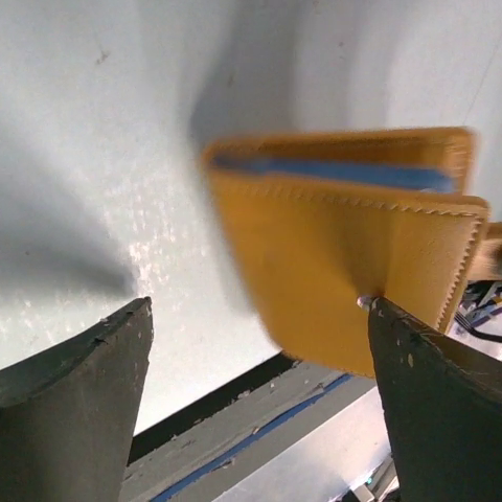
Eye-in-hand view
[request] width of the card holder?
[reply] about 7.6 cm
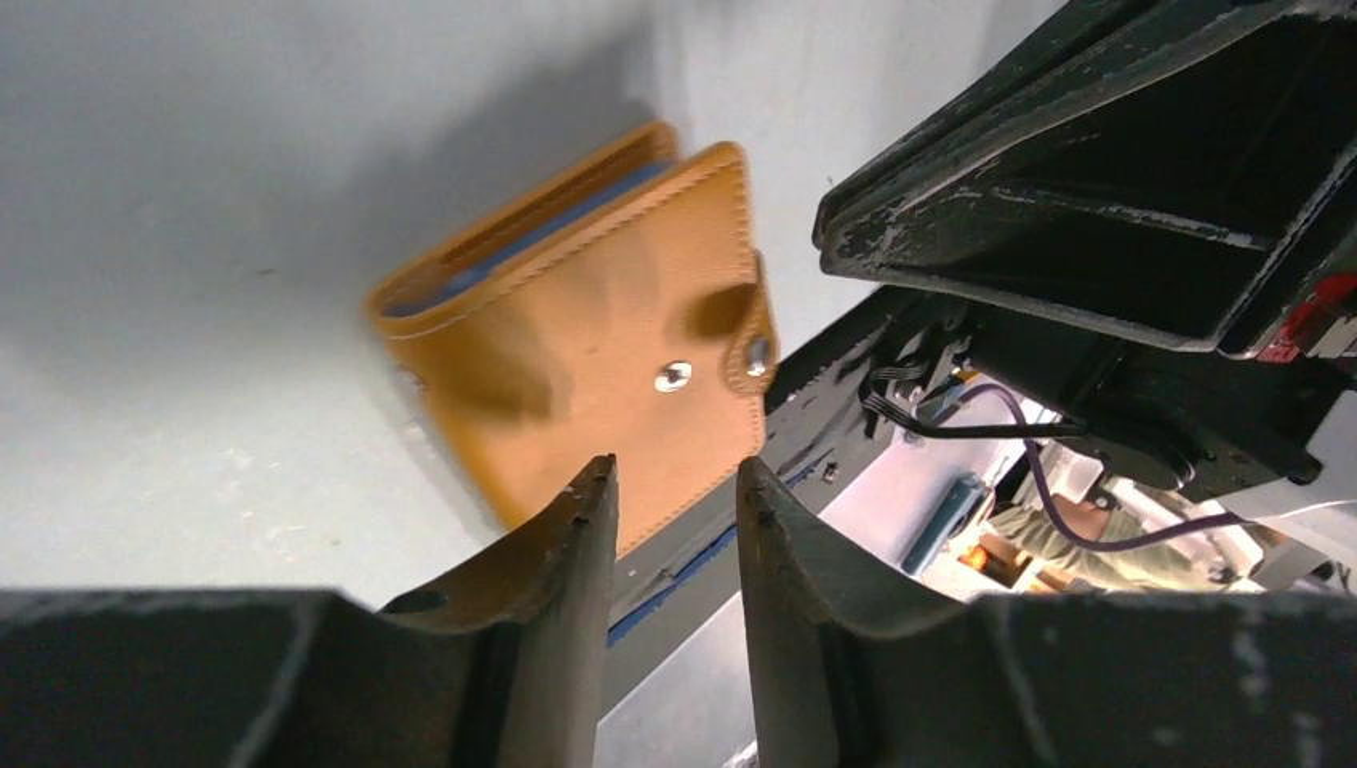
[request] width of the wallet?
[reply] about 7.9 cm
